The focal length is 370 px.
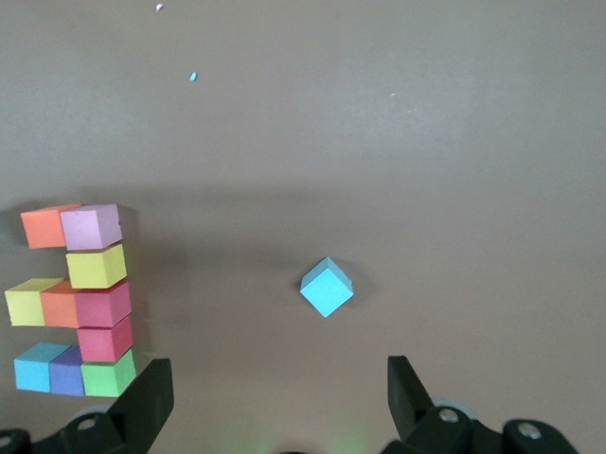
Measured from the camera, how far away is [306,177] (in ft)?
1.918

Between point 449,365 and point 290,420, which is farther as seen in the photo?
point 290,420

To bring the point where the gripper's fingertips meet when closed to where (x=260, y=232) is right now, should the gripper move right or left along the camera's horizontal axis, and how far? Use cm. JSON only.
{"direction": "left", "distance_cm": 6.3}

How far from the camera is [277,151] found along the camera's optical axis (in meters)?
0.579

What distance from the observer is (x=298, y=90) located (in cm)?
55.7

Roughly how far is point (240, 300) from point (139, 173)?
273mm

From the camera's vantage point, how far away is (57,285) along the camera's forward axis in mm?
631

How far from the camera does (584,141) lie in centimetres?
54.2

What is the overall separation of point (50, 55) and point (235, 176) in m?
0.346

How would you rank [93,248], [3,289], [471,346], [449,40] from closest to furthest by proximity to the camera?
[449,40]
[93,248]
[471,346]
[3,289]

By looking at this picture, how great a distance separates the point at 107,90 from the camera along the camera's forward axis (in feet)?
1.898

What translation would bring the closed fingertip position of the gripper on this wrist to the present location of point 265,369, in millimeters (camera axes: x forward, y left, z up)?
(500, 61, -196)

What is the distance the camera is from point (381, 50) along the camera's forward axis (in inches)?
21.12

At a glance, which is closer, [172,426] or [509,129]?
[509,129]

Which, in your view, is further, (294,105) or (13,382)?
(13,382)

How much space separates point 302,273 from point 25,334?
54.6cm

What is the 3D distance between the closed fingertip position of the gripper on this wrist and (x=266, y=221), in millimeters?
450

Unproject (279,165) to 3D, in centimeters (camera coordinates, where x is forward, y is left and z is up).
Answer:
(58.4, 4.0, 10.1)

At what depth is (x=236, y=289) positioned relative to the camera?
2.084 ft

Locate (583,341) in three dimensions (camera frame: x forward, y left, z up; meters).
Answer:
(0.607, -0.466, -0.190)

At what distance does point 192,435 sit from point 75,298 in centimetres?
34.8

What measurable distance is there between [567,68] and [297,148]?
407mm

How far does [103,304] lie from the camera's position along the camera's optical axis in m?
0.596

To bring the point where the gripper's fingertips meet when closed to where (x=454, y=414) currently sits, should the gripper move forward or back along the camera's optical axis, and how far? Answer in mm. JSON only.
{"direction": "back", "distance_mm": 61}

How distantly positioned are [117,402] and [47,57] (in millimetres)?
663

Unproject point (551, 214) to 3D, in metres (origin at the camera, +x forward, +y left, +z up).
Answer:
(0.567, -0.385, 0.022)

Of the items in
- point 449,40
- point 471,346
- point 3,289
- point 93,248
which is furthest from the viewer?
point 3,289
